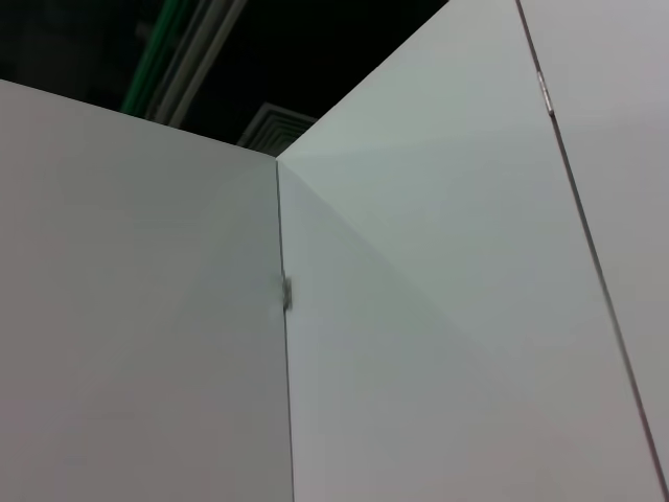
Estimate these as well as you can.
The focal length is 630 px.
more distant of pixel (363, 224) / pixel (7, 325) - Pixel (363, 224)
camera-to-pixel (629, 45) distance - 19.2 inches
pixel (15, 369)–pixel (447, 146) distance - 18.2 inches
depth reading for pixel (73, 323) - 25.3 inches
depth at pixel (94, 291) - 26.3 inches
